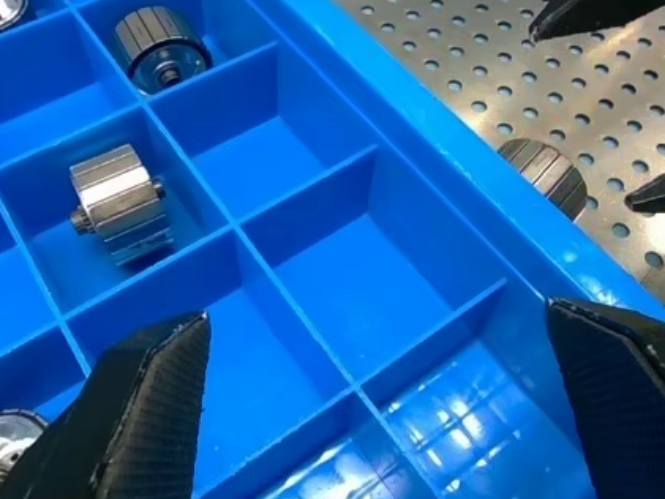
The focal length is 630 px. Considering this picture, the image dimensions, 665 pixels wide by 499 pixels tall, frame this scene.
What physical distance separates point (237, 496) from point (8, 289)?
4.06 inches

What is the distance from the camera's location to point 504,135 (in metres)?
0.26

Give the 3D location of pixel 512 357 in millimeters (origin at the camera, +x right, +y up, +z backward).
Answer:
(53, -32, -186)

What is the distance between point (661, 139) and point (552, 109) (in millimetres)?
48

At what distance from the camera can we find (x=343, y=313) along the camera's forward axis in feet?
0.66

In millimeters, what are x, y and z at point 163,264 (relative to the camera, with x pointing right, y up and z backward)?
(-46, -4, -169)

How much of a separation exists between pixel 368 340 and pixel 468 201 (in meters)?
0.06

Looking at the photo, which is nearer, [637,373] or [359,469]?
[637,373]

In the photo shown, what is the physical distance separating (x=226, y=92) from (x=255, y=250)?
71 millimetres

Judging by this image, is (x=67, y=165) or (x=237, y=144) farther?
(x=237, y=144)

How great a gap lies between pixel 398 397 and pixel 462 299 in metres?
0.04

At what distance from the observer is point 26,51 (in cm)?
22.1

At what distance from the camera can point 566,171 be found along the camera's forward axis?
231 mm

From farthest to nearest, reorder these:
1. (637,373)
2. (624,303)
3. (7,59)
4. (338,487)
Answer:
(7,59), (338,487), (624,303), (637,373)

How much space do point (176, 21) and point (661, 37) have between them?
23.1cm

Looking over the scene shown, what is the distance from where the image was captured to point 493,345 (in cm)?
19.0

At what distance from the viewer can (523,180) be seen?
162mm

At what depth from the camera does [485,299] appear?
0.17 metres

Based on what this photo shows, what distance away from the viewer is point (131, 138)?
20.5 cm

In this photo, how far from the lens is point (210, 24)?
0.26 metres

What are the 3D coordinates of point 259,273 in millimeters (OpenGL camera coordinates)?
(-21, -7, -175)

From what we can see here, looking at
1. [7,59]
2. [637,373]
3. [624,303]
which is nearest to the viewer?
[637,373]
